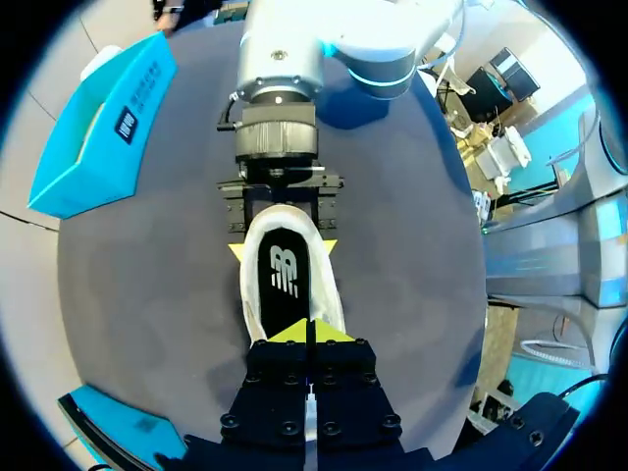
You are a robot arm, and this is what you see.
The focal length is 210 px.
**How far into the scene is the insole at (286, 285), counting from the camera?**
22.8 centimetres

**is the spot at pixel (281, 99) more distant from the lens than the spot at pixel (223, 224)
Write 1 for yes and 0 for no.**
0

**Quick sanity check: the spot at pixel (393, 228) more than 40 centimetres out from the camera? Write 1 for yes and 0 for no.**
0

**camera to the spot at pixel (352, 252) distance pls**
28.2 centimetres

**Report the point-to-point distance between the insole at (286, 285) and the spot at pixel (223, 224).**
12.3 centimetres

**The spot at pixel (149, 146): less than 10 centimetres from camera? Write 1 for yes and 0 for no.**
0

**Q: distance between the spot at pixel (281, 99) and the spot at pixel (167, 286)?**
27.9 centimetres

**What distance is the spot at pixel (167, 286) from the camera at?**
24.0 centimetres

